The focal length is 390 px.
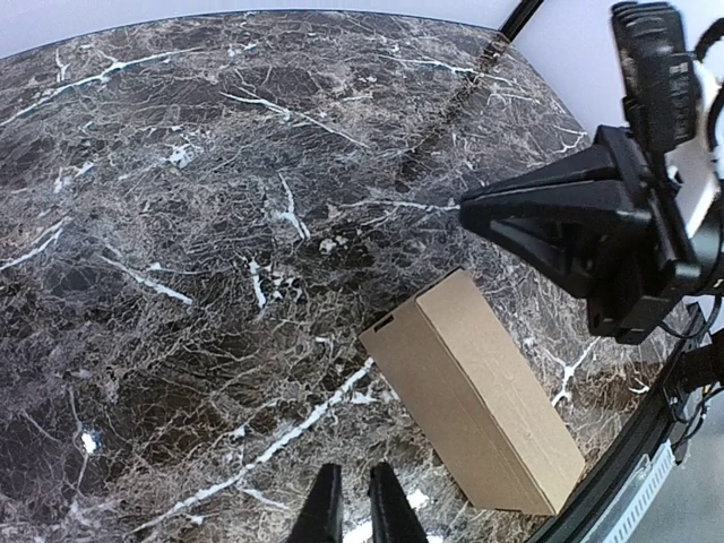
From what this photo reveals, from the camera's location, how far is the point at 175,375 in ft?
0.819

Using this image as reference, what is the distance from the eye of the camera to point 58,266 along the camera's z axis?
0.804 feet

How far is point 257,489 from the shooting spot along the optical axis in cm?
23.6

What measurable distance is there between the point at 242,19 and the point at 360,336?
43.7cm

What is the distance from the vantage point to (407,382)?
0.276 metres

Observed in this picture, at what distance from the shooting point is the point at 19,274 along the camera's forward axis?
0.230m

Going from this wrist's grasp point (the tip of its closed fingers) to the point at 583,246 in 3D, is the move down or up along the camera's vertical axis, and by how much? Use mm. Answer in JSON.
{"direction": "up", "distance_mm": 67}

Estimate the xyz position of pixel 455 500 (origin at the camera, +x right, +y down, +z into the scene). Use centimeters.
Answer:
(8.6, 18.8, 27.6)

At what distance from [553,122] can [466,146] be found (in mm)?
267

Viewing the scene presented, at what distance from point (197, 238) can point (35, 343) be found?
15.7 cm

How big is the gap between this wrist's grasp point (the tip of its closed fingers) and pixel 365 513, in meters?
0.203

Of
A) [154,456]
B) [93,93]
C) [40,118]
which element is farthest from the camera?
[93,93]

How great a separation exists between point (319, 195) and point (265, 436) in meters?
0.213

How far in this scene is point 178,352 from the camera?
257 millimetres

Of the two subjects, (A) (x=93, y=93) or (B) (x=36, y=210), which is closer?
(B) (x=36, y=210)

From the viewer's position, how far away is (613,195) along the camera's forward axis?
0.136 meters

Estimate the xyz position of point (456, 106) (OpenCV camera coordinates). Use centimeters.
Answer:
(14.4, -22.9, 49.0)

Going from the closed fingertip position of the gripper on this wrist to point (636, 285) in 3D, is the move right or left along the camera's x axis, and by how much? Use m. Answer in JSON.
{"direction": "right", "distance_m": 0.118}

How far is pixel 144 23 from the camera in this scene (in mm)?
377

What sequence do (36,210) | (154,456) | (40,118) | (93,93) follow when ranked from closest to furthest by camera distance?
(154,456) → (36,210) → (40,118) → (93,93)

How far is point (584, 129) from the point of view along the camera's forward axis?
2.289ft

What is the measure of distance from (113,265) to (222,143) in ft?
0.503

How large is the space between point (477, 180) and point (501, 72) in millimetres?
315

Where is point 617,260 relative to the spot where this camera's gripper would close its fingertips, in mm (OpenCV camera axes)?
(119, -60, 57)

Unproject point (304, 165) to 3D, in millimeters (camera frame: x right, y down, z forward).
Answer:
(-45, -102, 360)

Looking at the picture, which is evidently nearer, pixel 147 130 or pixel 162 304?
pixel 162 304
